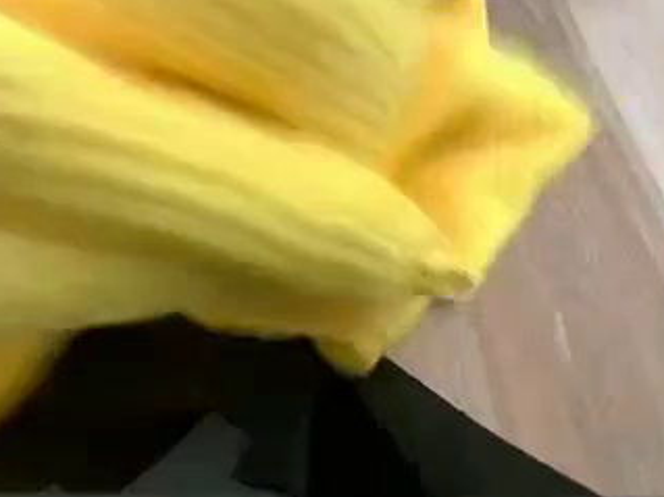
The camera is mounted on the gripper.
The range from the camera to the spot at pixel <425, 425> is 0.073 metres.
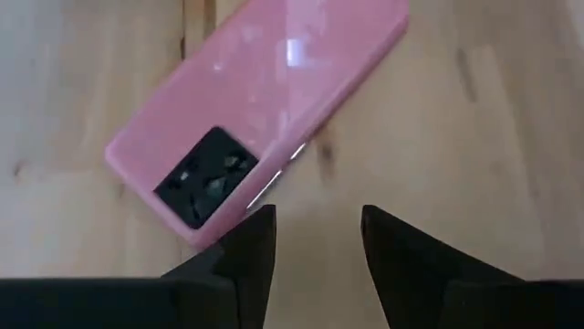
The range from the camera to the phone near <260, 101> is 0.140 metres.
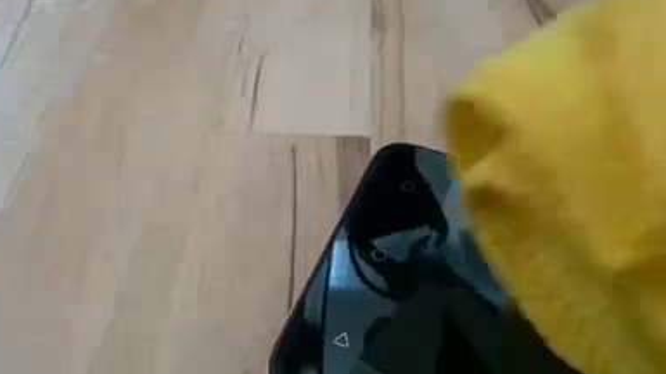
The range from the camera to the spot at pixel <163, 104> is 0.149 metres.
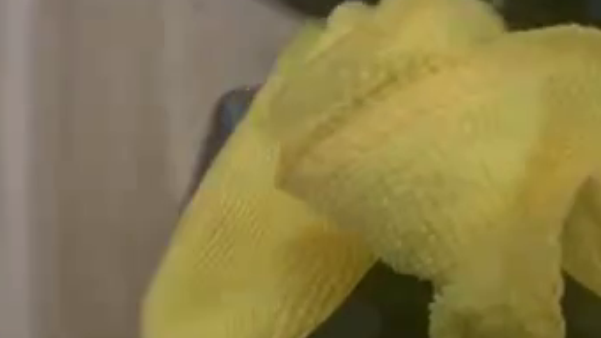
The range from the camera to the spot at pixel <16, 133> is 0.174 metres.
